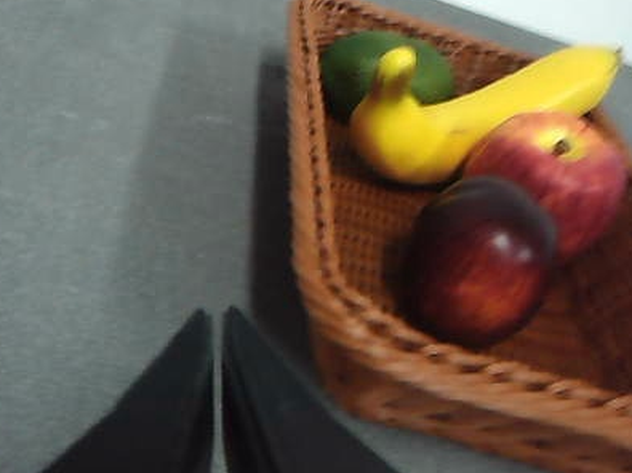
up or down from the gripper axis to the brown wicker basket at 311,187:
Down.
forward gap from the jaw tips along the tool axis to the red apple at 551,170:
19.7 cm.
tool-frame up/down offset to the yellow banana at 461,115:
4.1 cm down.
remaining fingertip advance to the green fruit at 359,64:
28.9 cm.
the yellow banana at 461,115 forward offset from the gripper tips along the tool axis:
25.4 cm.
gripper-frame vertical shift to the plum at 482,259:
6.1 cm down.
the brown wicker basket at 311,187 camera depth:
26.7 cm.
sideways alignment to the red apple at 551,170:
14.7 cm to the right.
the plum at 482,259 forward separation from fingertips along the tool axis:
13.7 cm.
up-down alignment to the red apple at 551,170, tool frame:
4.9 cm down.
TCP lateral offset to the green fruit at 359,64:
7.7 cm to the right.
